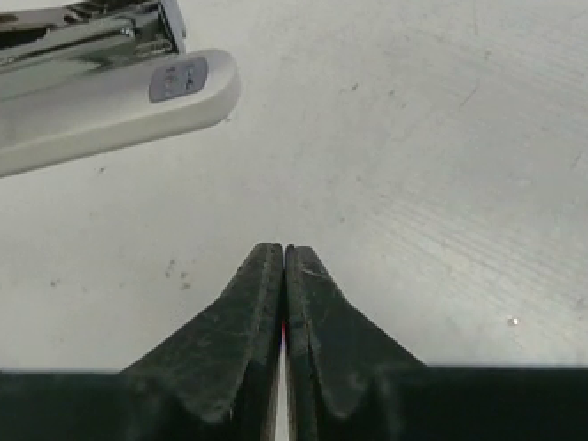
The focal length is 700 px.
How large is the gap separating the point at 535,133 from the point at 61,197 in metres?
0.312

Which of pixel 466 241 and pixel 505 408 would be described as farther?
pixel 466 241

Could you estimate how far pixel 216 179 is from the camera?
429 mm

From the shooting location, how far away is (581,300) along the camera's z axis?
321mm

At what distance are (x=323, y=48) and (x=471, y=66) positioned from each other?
9.5 cm

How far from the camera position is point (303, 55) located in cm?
43.2

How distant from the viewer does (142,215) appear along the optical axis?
0.444 m

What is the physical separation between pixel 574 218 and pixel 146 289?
245mm

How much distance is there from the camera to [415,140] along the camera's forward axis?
0.382 metres

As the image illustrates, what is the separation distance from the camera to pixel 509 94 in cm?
36.8

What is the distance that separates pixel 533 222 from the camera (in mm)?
341

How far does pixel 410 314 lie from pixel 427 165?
0.081 m

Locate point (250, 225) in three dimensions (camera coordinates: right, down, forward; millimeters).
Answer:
(-25, 3, 408)

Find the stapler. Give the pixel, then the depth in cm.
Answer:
(34, 119), 16.3 cm

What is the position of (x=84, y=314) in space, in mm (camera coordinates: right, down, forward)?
(-130, 58, 438)

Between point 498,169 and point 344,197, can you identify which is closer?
point 498,169

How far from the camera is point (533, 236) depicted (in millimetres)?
340

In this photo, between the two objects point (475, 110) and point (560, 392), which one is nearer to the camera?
point (560, 392)
